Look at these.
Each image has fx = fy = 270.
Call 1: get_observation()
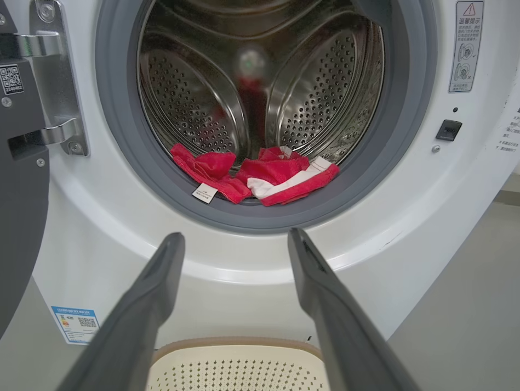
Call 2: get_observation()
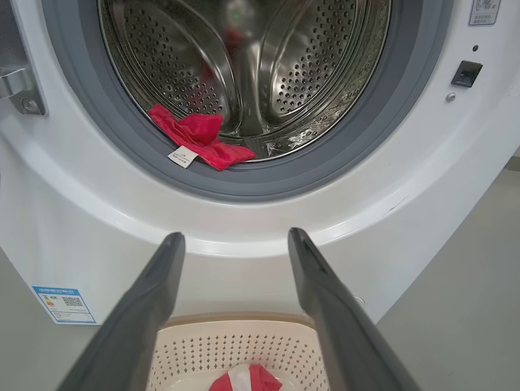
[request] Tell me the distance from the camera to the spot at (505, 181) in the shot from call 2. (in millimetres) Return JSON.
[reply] {"value_mm": 1049}
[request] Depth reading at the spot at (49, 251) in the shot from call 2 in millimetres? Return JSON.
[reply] {"value_mm": 305}
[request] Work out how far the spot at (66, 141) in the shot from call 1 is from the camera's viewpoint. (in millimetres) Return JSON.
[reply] {"value_mm": 252}
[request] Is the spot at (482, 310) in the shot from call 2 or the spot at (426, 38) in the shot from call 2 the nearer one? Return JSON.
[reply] {"value": "spot at (426, 38) in the shot from call 2"}
